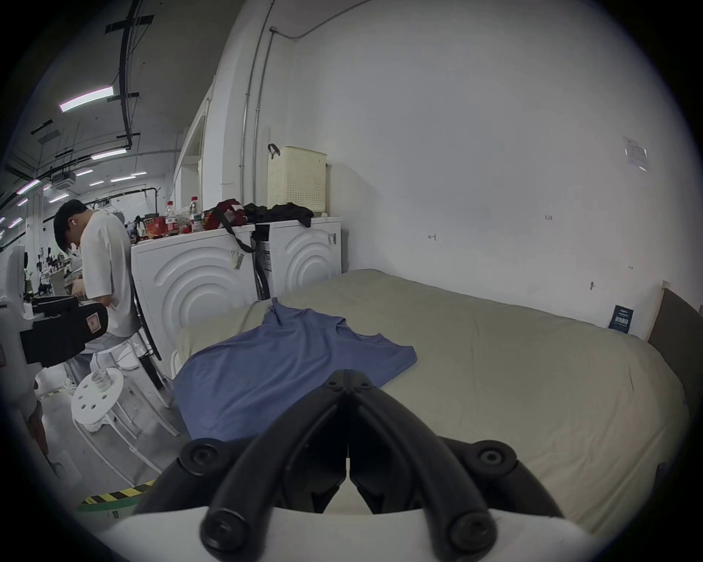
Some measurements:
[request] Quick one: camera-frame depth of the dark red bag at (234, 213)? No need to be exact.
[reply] 32 inches.
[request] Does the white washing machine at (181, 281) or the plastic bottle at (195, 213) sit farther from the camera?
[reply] The plastic bottle.
